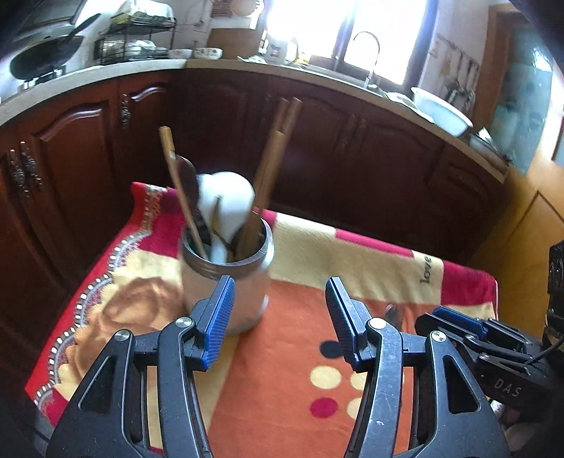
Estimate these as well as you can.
farther item, the spot at pixel 194,270 vs the white utensil jar @ 250,296: The white utensil jar @ 250,296.
depth of the patterned blanket @ 317,247: 32.5 cm.
additional distance the spot at pixel 355,174 beyond the white spoon @ 226,197: 71.9 cm.
the spot at pixel 321,53 compared to the spot at pixel 396,264, nearer: The spot at pixel 396,264.
range to the spot at pixel 337,56: 102.3 cm.
real distance the white utensil jar @ 250,296 to the spot at pixel 170,317: 12.3 cm.
the patterned blanket @ 317,247 distance from the white spoon @ 226,197: 17.7 cm.
